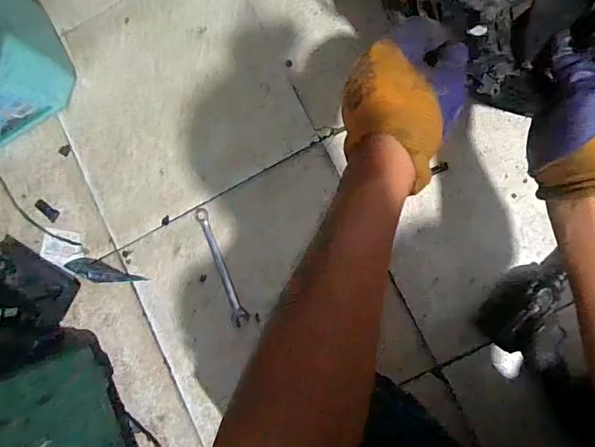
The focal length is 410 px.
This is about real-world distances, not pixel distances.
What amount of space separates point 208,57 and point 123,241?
34.7cm

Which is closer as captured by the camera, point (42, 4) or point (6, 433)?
point (6, 433)

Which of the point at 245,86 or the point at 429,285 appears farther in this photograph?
the point at 245,86

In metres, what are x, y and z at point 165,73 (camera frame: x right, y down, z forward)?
(-0.227, -0.262, 0.738)

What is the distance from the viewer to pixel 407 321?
633 millimetres

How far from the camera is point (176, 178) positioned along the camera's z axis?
0.725 meters

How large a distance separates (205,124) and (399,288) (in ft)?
1.386

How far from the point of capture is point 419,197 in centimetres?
63.7

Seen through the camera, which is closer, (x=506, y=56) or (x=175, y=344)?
(x=506, y=56)

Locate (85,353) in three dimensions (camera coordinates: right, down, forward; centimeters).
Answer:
(-33.6, 20.7, 69.6)

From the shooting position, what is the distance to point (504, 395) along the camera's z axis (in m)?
0.601

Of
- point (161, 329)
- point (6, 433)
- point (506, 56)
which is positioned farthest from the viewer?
point (161, 329)

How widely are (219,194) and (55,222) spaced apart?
0.302 m

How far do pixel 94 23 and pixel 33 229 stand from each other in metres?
0.389

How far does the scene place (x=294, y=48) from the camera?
69.5 centimetres

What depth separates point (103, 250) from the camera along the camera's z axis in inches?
29.24

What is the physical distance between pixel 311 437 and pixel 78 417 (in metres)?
0.540

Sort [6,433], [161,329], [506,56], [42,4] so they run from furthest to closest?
[42,4]
[161,329]
[6,433]
[506,56]

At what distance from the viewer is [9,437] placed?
59.8 cm

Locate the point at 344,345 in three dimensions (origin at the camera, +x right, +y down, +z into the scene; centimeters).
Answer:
(3.2, 8.1, 27.3)

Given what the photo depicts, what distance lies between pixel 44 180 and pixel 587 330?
84.5 centimetres

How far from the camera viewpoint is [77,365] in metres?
0.684

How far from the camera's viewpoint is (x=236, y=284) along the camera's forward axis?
69.2 cm
